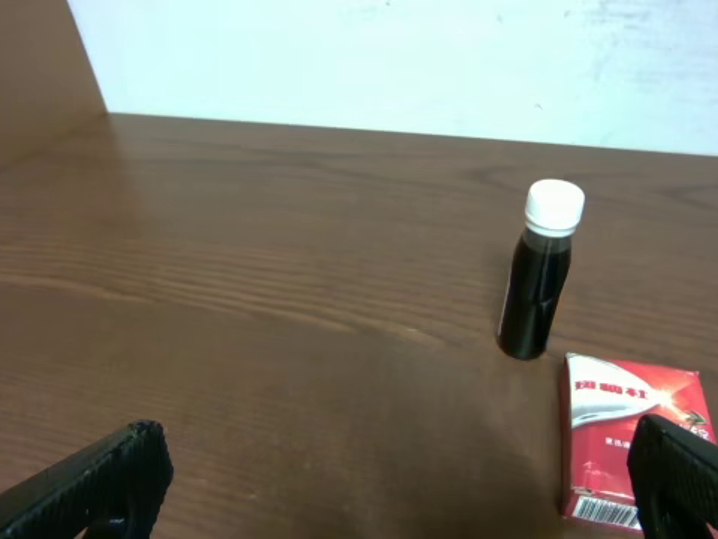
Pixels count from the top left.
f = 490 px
gripper right or left of the bottle?

Left

To put the bottle at the red box at column 615, row 390, which way in the frame must it move? Answer with up or down.

Down

Is my hand over to the left of the red box at column 615, row 390? Return a boolean.

True

